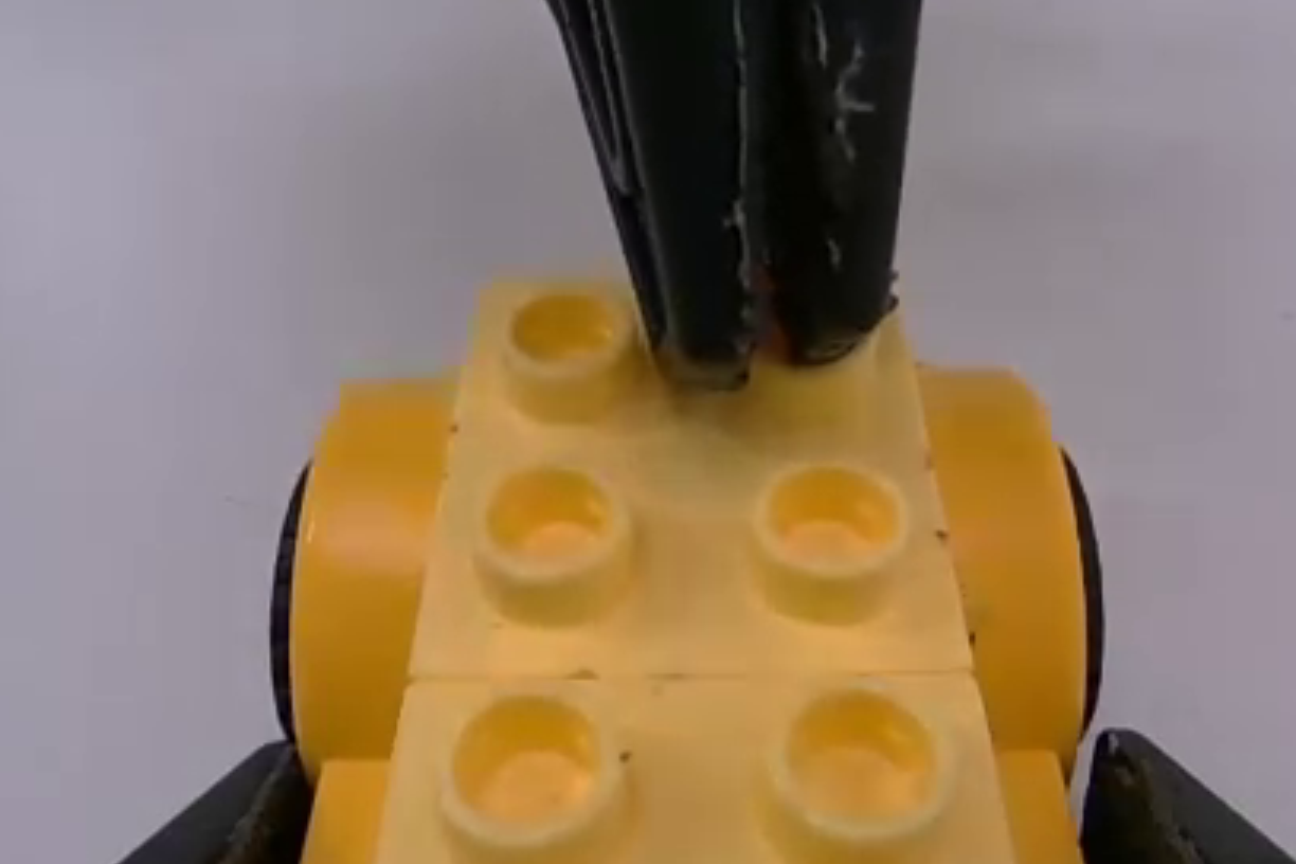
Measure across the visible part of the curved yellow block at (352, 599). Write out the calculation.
Physical span ~ 2.8 cm
Endpoints: (323, 762), (391, 387)
Apparent span = sqrt((391 - 323)**2 + (762 - 387)**2) = 381 px
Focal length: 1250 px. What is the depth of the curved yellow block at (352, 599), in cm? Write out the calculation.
Distance from the camera = focal length * physical span / apparent span = 1250 * 2.8 / 381 = 9.2 cm
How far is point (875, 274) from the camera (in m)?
0.08
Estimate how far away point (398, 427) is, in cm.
9.4
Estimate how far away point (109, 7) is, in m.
0.20
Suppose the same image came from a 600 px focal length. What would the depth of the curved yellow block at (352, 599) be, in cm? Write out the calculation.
Distance from the camera = focal length * physical span / apparent span = 600 * 2.8 / 381 = 4.4 cm
